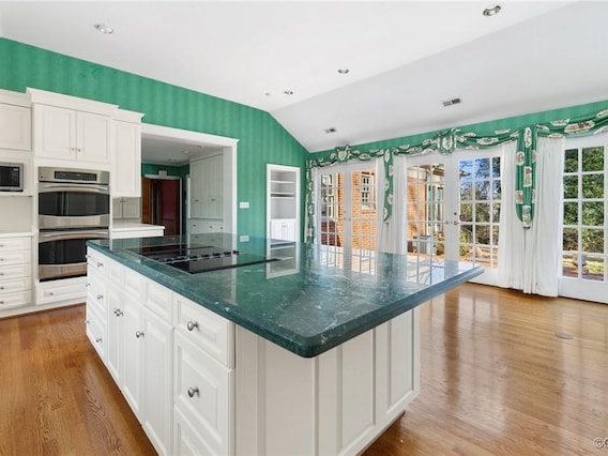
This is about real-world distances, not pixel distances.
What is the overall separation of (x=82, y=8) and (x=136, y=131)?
4.57 ft

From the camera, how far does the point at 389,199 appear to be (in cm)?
547

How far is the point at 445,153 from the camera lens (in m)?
4.75

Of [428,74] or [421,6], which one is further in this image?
[428,74]

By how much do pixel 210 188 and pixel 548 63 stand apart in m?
5.27

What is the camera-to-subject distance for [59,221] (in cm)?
352

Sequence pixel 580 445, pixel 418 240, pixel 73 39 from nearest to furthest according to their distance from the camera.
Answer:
1. pixel 580 445
2. pixel 73 39
3. pixel 418 240

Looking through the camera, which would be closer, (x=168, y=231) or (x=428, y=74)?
(x=428, y=74)

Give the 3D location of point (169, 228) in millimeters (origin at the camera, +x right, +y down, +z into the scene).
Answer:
(-3260, 14, 8173)

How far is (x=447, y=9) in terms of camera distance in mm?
2754

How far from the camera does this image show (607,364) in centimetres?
219

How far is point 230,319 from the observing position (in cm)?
90

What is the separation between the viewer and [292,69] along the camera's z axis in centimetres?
410

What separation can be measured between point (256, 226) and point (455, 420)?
15.6 ft

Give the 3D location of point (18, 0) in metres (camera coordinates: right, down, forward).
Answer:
(-2.40, -1.92, 2.88)

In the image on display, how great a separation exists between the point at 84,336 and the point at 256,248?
192 centimetres

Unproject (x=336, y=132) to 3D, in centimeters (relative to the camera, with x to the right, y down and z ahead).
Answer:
(59, -172, 588)

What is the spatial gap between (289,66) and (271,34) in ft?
2.53

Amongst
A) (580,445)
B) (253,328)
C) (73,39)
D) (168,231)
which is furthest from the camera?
(168,231)

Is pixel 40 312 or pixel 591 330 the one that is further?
pixel 40 312

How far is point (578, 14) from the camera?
109 inches

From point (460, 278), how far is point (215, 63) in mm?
3863

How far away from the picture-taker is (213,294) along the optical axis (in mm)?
1029
